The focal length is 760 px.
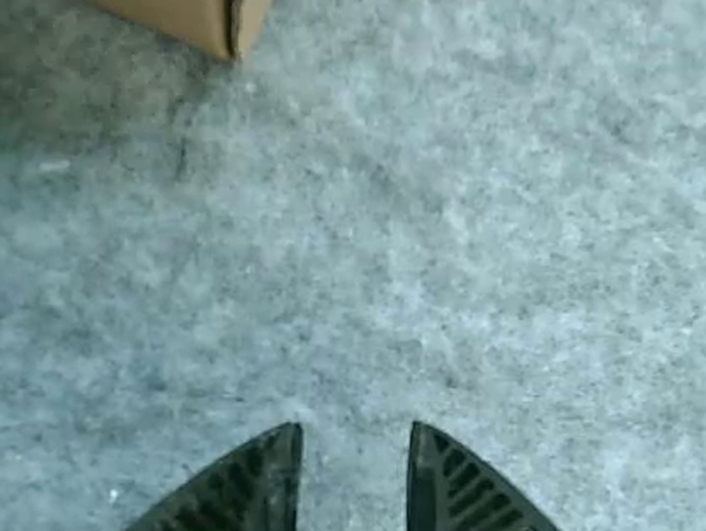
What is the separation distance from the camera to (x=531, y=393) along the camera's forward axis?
138 mm

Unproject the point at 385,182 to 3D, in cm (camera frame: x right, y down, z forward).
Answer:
(0.6, -1.5, 14.0)

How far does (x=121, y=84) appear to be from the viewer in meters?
0.14

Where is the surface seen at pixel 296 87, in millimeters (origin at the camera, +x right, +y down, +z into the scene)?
(-10, -32, 141)

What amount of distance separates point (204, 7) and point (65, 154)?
38mm

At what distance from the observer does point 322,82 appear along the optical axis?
14.2 centimetres

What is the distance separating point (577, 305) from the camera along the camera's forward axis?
0.14m

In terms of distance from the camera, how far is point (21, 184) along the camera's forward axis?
0.436 ft

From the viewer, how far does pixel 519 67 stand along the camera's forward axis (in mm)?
147

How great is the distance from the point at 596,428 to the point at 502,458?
1.8 centimetres

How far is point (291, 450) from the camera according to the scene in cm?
11.3

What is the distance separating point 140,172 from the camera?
13.6 centimetres

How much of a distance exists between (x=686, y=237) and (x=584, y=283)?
23 mm

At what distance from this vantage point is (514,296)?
0.460 ft

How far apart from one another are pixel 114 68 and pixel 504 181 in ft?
0.24

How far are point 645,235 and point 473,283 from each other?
1.38 inches

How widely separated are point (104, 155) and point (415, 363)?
0.214 ft

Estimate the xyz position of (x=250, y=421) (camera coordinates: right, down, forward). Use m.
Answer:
(-0.018, 0.027, 0.131)
